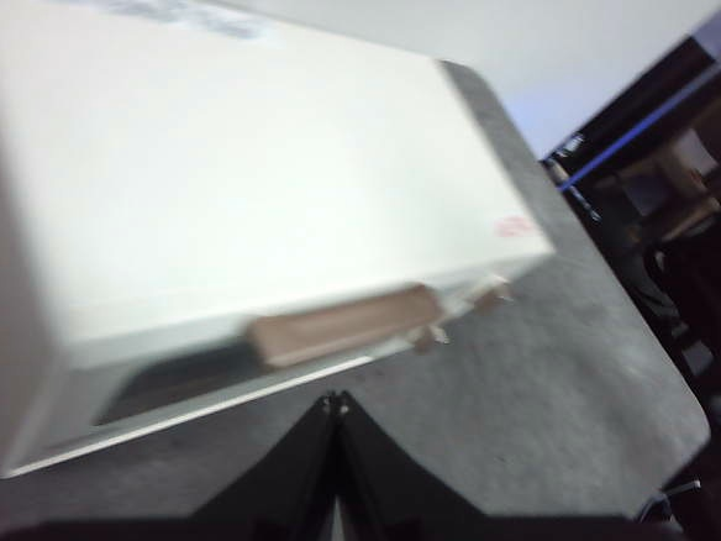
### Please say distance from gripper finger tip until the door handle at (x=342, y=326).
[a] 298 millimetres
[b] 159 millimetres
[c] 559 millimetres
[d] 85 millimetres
b

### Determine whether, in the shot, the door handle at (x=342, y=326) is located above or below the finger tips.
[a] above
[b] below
a

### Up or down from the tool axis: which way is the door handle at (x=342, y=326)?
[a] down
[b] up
a

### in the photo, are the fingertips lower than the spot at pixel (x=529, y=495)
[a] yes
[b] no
b

